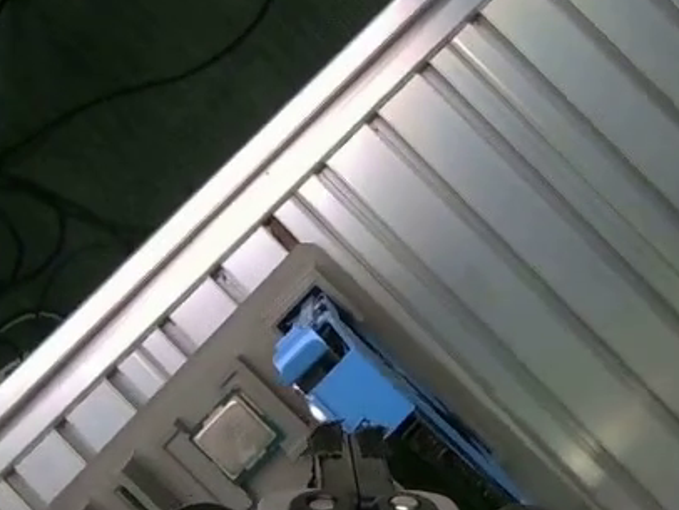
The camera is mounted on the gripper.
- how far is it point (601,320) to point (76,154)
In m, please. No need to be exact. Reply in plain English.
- In the real scene, point (601,320) and point (76,154) are separated by 1.01 m, point to point.
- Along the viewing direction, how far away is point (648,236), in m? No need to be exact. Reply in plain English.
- As far as I can tell, point (648,236) is 0.36 m from the camera.
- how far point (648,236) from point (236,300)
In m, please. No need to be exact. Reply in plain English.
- The straight-line distance between point (648,236) and point (236,300) is 0.22 m.
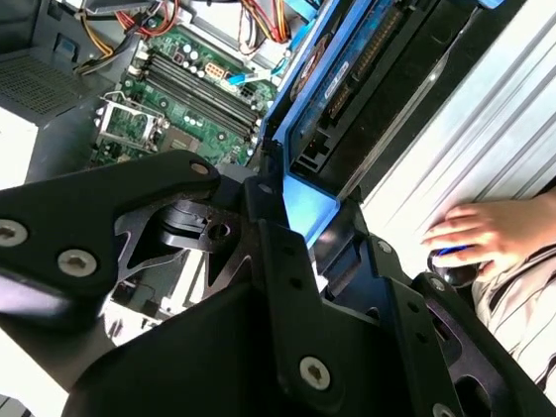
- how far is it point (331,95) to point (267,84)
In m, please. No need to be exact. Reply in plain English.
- In the real scene, point (331,95) and point (267,84) are separated by 0.31 m, point to point.
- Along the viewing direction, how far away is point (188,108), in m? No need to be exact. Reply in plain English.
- As far as I can tell, point (188,108) is 0.44 m from the camera.
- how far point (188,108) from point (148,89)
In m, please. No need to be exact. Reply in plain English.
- The straight-line distance between point (188,108) and point (148,89) is 0.05 m.
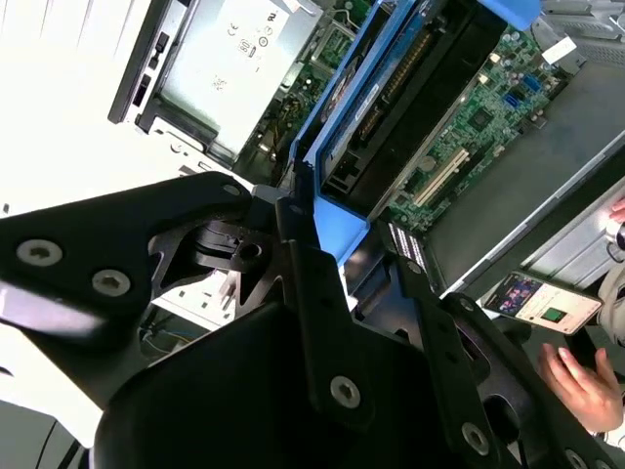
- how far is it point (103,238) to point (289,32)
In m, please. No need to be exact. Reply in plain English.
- In the real scene, point (103,238) and point (289,32) are separated by 0.25 m, point to point.
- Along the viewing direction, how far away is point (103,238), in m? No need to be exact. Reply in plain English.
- As far as I can tell, point (103,238) is 0.07 m from the camera.
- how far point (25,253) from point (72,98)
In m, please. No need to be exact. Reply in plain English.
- The straight-line distance between point (25,253) and point (72,98) is 0.50 m.
